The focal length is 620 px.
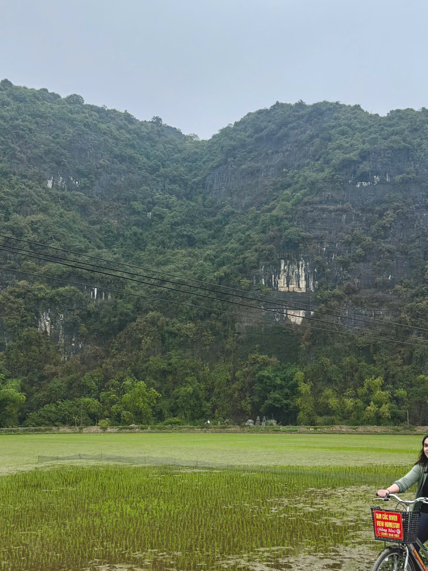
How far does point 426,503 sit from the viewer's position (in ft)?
15.0

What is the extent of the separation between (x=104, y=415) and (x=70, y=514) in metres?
65.6

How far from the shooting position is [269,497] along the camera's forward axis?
462 inches

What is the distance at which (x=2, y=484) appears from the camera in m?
14.3

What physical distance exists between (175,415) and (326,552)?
72983 millimetres

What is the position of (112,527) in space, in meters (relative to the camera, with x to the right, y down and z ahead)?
(-1.44, 3.43, 8.52)

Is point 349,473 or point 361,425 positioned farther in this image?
point 361,425

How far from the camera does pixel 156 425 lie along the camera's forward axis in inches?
2542

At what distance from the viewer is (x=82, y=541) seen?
24.4 feet

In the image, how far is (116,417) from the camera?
7247cm

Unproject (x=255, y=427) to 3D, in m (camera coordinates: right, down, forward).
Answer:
(4.51, 15.30, 65.20)

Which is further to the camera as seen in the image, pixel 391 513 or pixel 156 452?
pixel 156 452

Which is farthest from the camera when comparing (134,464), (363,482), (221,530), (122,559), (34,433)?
(34,433)

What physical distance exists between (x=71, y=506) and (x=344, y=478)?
7.45 m

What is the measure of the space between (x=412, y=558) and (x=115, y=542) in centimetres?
439

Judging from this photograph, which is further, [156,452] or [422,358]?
[422,358]

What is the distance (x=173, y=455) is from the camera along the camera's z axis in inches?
984

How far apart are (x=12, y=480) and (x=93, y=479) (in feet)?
6.53

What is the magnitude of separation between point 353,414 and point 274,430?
16.0 m

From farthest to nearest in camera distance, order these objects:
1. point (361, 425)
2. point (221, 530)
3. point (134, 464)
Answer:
point (361, 425) > point (134, 464) > point (221, 530)

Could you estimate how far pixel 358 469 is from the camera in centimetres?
1779

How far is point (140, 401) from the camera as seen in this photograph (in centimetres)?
7170

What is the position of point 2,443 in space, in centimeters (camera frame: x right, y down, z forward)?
(-1254, 939, 3628)
